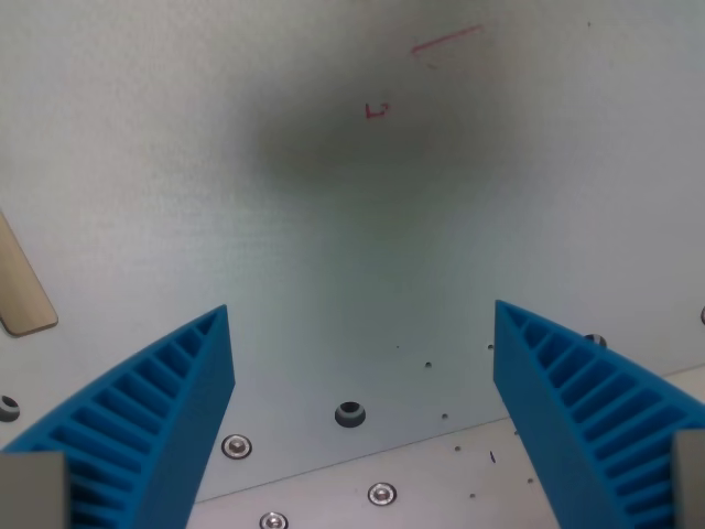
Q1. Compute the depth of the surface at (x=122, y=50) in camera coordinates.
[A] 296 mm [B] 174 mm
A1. A

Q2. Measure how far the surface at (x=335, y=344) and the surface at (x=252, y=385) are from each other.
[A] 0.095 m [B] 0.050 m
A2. B

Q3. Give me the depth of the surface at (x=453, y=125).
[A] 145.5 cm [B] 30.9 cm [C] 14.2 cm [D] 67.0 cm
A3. B

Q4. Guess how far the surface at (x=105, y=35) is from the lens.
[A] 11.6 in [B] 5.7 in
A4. A

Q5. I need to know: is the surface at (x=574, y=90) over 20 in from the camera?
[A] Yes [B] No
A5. B

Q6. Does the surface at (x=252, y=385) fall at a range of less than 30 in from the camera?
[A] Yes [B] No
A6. A

